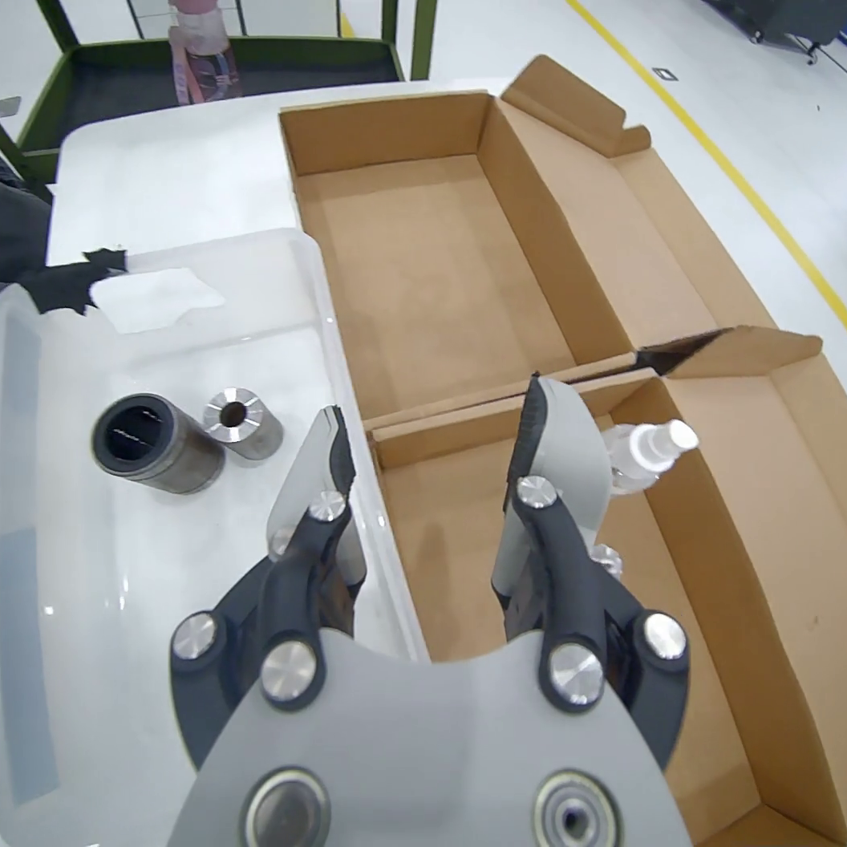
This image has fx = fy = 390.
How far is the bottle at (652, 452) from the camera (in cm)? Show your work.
Physical span: about 3.1 cm
Endpoints: (648, 423), (657, 479)
Span in pixels = sqrt((657 - 648)^2 + (479 - 423)^2) = 57 px
Distance = focal length * physical span / span in pixels = 390 * 3.1 / 57 = 21.2 cm
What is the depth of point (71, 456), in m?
0.27
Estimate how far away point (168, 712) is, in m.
0.23
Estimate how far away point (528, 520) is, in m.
0.09
